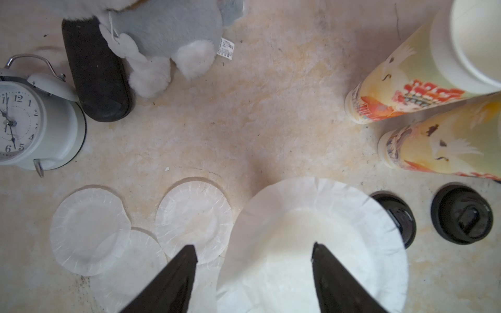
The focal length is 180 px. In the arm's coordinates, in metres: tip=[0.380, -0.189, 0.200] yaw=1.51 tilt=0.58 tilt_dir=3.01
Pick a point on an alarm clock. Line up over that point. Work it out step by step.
Alarm clock: pixel (47, 133)
Spot straight below the gripper: (252, 243)
Gap right in the image ≈ -0.266 m
Gap up in the image ≈ 0.091 m
Image right, in the arm's axes = (cos(yaw), sin(yaw)) = (cos(1.51), sin(1.51)) = (0.061, 0.998)
Image up, in the arm's axes = (-sin(yaw), cos(yaw)) = (-0.998, 0.061)
Move = gap right · image right + gap up · image up = -0.266 · (0.061, 0.998) + 0.091 · (-0.998, 0.061) = (-0.107, -0.260) m
Target = tip + move = (0.380, -0.189) + (-0.107, -0.260) = (0.273, -0.449) m
Length of the move = √((-0.107)² + (-0.260)²) = 0.281 m
Lined up before moving (within 0.02 m)? 0.281 ≥ 0.02, so no
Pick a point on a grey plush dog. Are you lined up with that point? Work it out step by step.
Grey plush dog: pixel (152, 31)
Spot straight below the gripper: (252, 243)
Gap right in the image ≈ -0.108 m
Gap up in the image ≈ 0.187 m
Image right, in the arm's axes = (cos(yaw), sin(yaw)) = (cos(1.51), sin(1.51)) = (0.061, 0.998)
Image up, in the arm's axes = (-sin(yaw), cos(yaw)) = (-0.998, 0.061)
Move = gap right · image right + gap up · image up = -0.108 · (0.061, 0.998) + 0.187 · (-0.998, 0.061) = (-0.193, -0.096) m
Target = tip + move = (0.380, -0.189) + (-0.193, -0.096) = (0.187, -0.285) m
Length of the move = √((-0.193)² + (-0.096)²) = 0.216 m
Lined up (within 0.02 m)? 0.216 ≥ 0.02, so no
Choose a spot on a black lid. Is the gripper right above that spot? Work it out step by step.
Black lid: pixel (399, 211)
Spot straight below the gripper: (252, 243)
Gap right in the image ≈ 0.235 m
Gap up in the image ≈ -0.014 m (measured parallel to the ground, though from here the point appears above the landing spot)
Image right, in the arm's axes = (cos(yaw), sin(yaw)) = (cos(1.51), sin(1.51)) = (0.061, 0.998)
Image up, in the arm's axes = (-sin(yaw), cos(yaw)) = (-0.998, 0.061)
Move = gap right · image right + gap up · image up = 0.235 · (0.061, 0.998) + (-0.014) · (-0.998, 0.061) = (0.028, 0.234) m
Target = tip + move = (0.380, -0.189) + (0.028, 0.234) = (0.408, 0.045) m
Length of the move = √(0.028² + 0.234²) = 0.236 m
Lined up (within 0.02 m)? 0.236 ≥ 0.02, so no
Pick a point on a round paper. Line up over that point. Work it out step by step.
Round paper: pixel (91, 223)
Spot straight below the gripper: (252, 243)
Gap right in the image ≈ -0.241 m
Gap up in the image ≈ -0.030 m (measured parallel to the ground, though from here the point appears above the landing spot)
Image right, in the arm's axes = (cos(yaw), sin(yaw)) = (cos(1.51), sin(1.51)) = (0.061, 0.998)
Image up, in the arm's axes = (-sin(yaw), cos(yaw)) = (-0.998, 0.061)
Move = gap right · image right + gap up · image up = -0.241 · (0.061, 0.998) + (-0.030) · (-0.998, 0.061) = (0.015, -0.242) m
Target = tip + move = (0.380, -0.189) + (0.015, -0.242) = (0.395, -0.431) m
Length of the move = √(0.015² + (-0.242)²) = 0.242 m
Lined up before moving (within 0.02 m)? 0.242 ≥ 0.02, so no
